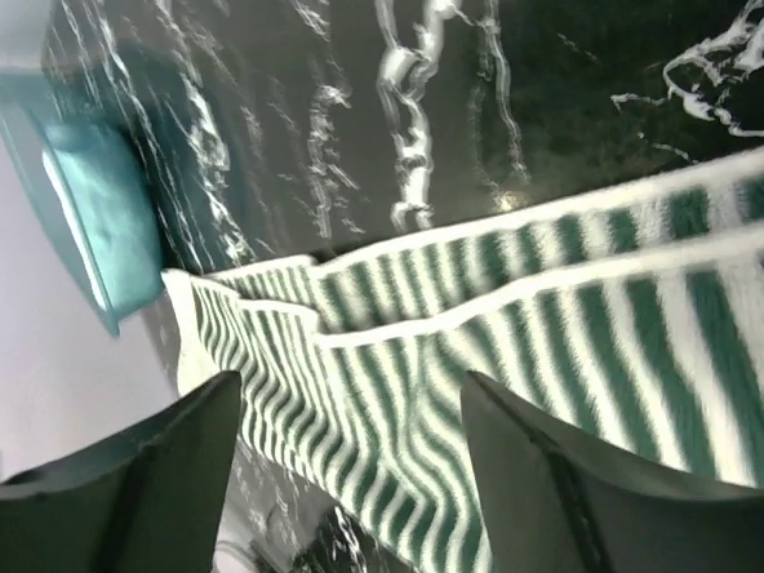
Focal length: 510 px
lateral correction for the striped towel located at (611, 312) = Right.
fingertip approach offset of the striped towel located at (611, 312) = 2 cm.
